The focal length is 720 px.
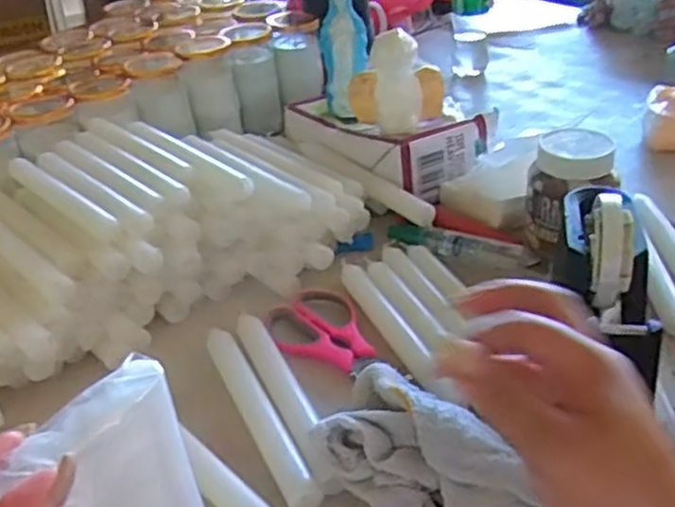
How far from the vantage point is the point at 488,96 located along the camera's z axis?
1.039m

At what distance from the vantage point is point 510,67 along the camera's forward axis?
3.613ft

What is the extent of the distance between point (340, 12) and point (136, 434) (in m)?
0.670

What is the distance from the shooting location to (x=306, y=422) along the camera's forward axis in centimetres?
50.9

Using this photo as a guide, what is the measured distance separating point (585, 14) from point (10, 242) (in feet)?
3.511

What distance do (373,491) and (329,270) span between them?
0.266m

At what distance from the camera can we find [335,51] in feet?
2.782

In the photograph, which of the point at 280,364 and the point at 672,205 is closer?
the point at 280,364

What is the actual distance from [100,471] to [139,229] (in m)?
0.346

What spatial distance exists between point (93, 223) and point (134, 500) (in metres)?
0.358

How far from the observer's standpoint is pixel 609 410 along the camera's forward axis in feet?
0.931

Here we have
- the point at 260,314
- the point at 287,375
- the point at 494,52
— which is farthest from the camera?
the point at 494,52

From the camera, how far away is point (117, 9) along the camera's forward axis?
3.738 feet

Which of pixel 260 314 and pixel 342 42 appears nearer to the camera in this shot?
pixel 260 314

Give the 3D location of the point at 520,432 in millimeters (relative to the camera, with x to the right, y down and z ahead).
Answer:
(76, 74, 299)

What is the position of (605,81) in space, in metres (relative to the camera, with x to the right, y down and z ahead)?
(0.379, -0.242, 1.018)

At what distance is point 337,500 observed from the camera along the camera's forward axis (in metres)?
0.453

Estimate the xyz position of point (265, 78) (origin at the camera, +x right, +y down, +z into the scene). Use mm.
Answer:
(-97, -236, 970)

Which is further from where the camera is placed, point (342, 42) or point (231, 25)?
point (231, 25)

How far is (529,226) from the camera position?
0.683m

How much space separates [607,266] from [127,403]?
34.1 centimetres

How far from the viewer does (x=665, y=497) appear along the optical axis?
27.7cm

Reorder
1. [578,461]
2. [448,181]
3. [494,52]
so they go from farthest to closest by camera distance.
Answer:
[494,52]
[448,181]
[578,461]
